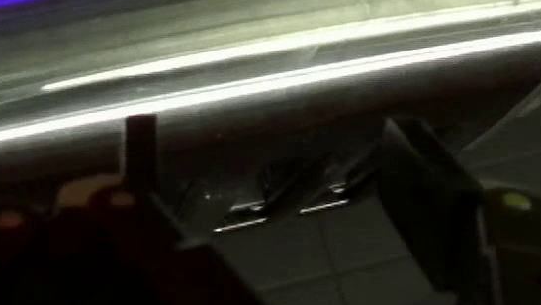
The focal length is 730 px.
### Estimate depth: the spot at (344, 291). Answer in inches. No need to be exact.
About 20in.

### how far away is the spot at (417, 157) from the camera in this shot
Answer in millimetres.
154mm from the camera.

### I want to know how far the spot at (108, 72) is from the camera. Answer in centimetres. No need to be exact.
24cm.

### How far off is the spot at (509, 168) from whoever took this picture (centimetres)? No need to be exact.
About 56cm.

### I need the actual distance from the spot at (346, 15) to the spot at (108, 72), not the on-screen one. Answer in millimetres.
It's about 90mm.

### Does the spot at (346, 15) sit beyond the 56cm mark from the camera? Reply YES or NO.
NO

